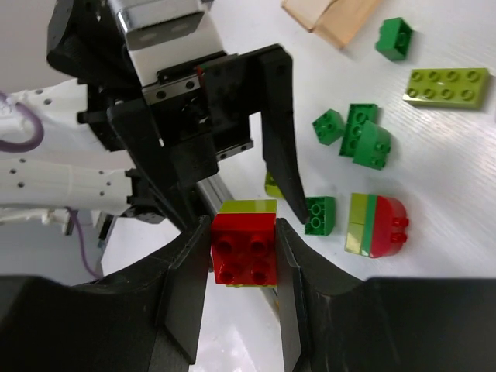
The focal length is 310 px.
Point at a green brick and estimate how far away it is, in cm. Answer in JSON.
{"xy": [459, 88], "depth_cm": 26.8}
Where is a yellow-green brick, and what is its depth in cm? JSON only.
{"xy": [231, 205], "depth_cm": 16.9}
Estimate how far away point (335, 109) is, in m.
0.387
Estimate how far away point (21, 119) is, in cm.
28.2
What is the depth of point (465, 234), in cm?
27.0
